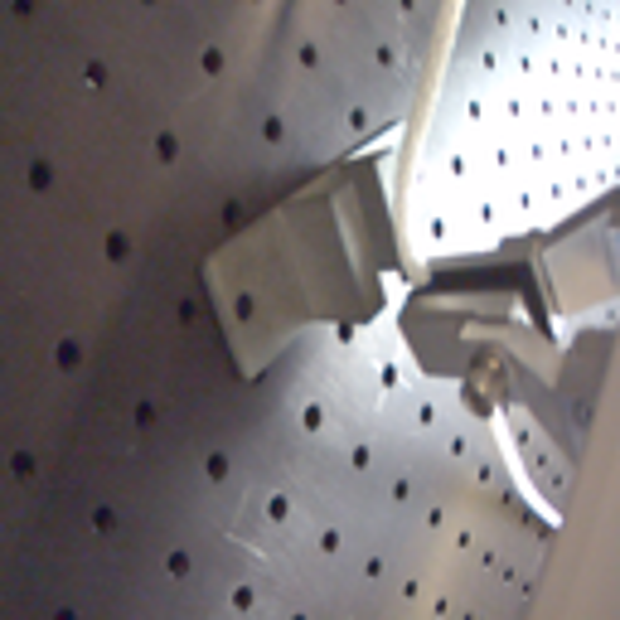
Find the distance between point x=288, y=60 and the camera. Approximately 15.6 centimeters
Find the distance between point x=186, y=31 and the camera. Approximately 13.5 centimeters
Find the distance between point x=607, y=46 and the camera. Approximately 31.2 centimeters
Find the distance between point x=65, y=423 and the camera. Approximately 12.0 centimeters
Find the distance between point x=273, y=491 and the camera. Approximately 15.8 centimeters
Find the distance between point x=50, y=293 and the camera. Approximately 11.7 centimeters
